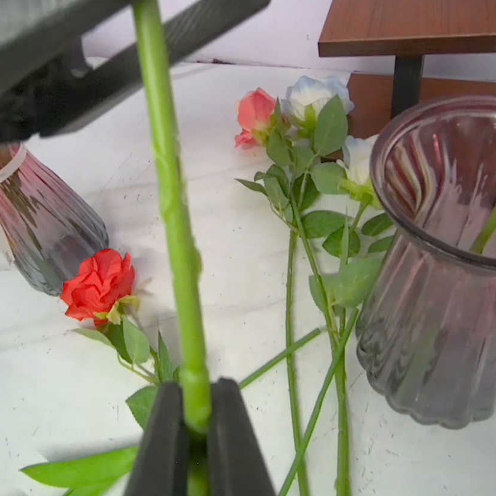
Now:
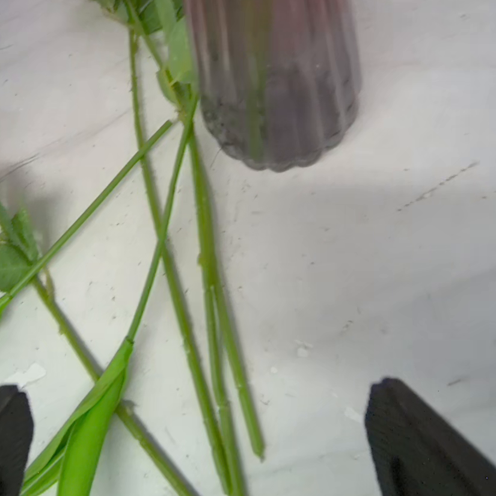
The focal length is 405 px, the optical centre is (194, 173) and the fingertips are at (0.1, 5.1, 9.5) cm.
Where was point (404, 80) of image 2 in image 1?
out of view
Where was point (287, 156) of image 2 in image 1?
[434, 412]
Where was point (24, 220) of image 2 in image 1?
[182, 378]
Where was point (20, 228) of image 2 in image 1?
[177, 382]
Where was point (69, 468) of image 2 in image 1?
out of view
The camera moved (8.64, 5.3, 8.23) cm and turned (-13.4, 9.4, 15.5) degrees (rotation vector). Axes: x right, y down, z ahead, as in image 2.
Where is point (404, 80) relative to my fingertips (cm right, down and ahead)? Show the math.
In image 1: out of view, so can't triangulate
Depth by eye ≈ 27.5 cm
Right of the camera ≈ 14.3 cm
Down from the camera ≈ -5.9 cm
From the fingertips = (right, down, depth) − fingertips = (14.3, -5.9, 27.5) − (0.1, 5.1, 9.5) = (14.2, -11.0, 18.0) cm
Would closing now pinch that exact spot? no
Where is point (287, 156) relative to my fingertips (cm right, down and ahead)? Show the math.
In image 1: (434, 412)
Lens distortion: small
With the camera's turn undone = (434, 412) rotated by (13.4, -9.4, -15.5) degrees = (371, 234)
Shift in x = 371 − 287 = 84 px
Pixels from centre = 371 − 194 = 177 px
Depth = (focal length × move right − pixels from centre × move ahead) / shift = (405 × 8.64 − 177 × 8.23) / 84 = (3499.2 − 1456.71) / 84 = 2042.49 / 84 = 24.3 cm
Right of the camera = (x − centre x) × depth / focal length = (287 − 194) × 24.3 / 405 = 5.6 cm
Down from the camera = (y − centre y) × depth / focal length = (156 − 173) × 24.3 / 405 = -1.0 cm
From the fingertips = (right, down, depth) − fingertips = (5.6, -1.0, 24.3) − (0.1, 5.1, 9.5) = (5.5, -6.1, 14.8) cm
Would closing now pinch that exact spot? no
